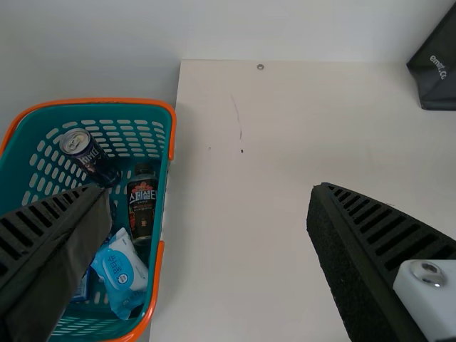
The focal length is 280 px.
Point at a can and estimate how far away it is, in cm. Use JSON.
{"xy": [78, 145], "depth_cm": 48.7}
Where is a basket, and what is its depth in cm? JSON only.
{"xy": [133, 128], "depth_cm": 54.5}
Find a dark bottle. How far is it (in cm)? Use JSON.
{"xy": [143, 185], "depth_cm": 54.2}
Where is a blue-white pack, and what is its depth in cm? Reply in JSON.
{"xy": [117, 263], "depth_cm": 49.0}
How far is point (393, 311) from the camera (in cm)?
6.2
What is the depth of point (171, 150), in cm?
42.5
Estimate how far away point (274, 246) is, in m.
0.425
